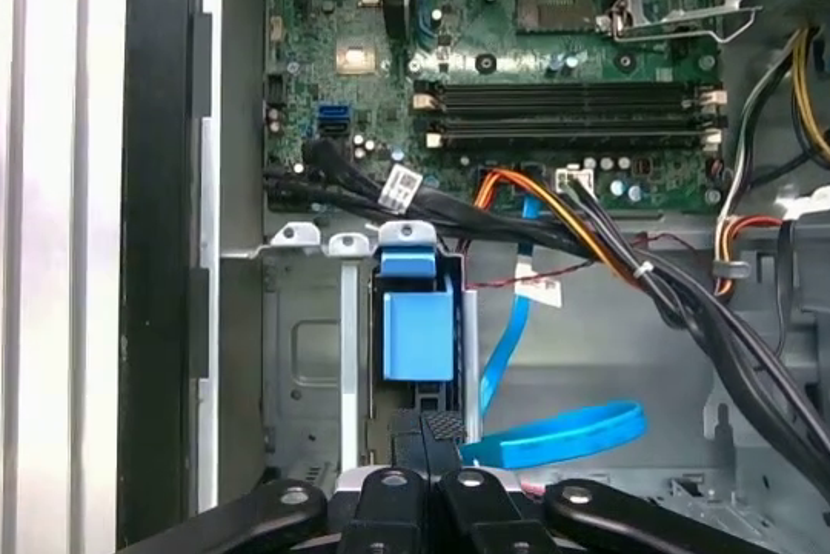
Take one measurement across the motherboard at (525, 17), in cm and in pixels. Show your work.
True size ≈ 23.8 cm
Edge pixels: (269, 13), (723, 21)
Apparent size = √((723 - 269)² + (21 - 13)²) = 454 px
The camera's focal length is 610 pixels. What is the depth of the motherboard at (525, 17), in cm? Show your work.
Depth = focal length × true size / apparent size = 610 × 23.8 / 454 = 32.0 cm
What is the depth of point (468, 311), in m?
0.194
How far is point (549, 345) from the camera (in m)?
0.337
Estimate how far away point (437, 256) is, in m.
0.188
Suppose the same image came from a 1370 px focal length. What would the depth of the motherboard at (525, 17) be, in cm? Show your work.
Depth = focal length × true size / apparent size = 1370 × 23.8 / 454 = 71.8 cm
